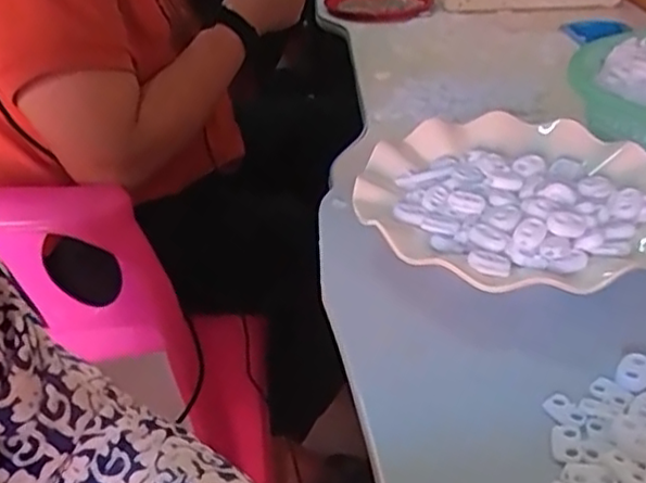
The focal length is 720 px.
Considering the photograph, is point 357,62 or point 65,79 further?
point 357,62

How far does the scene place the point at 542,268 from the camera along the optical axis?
1.210 feet

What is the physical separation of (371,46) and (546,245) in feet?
2.207

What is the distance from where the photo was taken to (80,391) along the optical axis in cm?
29.5

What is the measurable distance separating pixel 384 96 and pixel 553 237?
0.486 meters

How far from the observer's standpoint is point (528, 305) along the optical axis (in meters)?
0.352

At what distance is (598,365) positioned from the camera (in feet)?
1.092

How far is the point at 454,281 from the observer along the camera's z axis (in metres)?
0.365

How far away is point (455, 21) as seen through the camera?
1065 millimetres

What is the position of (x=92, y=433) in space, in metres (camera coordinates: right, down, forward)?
(-0.093, 0.077, 0.290)

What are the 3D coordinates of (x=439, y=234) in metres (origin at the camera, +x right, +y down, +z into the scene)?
(0.065, -0.004, 0.398)

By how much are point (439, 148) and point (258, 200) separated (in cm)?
67.7

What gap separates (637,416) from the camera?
303 mm

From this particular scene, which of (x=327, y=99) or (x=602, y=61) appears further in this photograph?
(x=327, y=99)

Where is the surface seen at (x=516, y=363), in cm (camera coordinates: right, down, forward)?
(9.1, 5.7, 33.5)

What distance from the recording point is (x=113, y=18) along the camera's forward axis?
0.702 metres

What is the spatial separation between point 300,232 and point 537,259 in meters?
0.749

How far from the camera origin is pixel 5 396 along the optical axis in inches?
10.47

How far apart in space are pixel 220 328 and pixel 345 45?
44.6 centimetres

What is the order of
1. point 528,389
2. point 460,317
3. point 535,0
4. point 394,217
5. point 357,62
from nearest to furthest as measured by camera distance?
point 528,389 < point 460,317 < point 394,217 < point 357,62 < point 535,0

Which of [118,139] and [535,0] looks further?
[535,0]

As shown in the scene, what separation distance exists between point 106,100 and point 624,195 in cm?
49.5

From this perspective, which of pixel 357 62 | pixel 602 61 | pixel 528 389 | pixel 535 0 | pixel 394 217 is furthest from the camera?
pixel 535 0
